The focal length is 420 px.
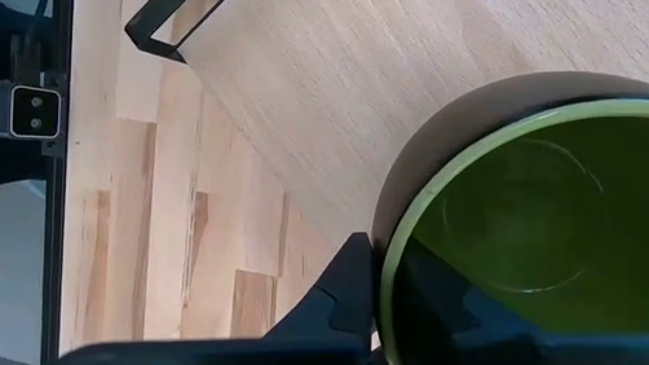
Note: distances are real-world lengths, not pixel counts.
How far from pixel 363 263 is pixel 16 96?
0.387 meters

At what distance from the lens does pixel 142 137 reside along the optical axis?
1.256ft

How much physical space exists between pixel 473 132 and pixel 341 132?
0.392ft

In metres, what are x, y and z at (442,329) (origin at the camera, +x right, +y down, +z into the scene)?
(0.018, 0.022, 0.062)

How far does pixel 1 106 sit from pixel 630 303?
43.6 centimetres

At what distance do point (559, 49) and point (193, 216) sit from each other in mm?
312

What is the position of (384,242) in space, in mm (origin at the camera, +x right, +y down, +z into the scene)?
(13, 13, 89)

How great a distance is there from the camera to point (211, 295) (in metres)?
0.382

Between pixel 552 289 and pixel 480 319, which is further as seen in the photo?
pixel 552 289

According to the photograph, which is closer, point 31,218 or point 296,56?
point 296,56

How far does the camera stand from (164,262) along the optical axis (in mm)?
391

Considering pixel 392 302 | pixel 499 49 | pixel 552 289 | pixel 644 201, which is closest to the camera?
pixel 392 302

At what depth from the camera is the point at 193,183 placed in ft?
1.231

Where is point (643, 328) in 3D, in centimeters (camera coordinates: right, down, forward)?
(9.0, 4.1, 11.2)

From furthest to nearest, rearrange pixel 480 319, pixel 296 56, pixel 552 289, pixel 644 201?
pixel 296 56, pixel 552 289, pixel 644 201, pixel 480 319

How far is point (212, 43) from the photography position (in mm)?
207

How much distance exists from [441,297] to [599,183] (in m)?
0.091

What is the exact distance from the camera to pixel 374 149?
19.2cm

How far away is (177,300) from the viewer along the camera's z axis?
392 millimetres

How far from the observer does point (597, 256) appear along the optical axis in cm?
13.1

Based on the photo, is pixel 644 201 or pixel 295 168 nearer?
pixel 644 201

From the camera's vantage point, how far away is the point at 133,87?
380 mm

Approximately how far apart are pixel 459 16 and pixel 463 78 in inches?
1.04
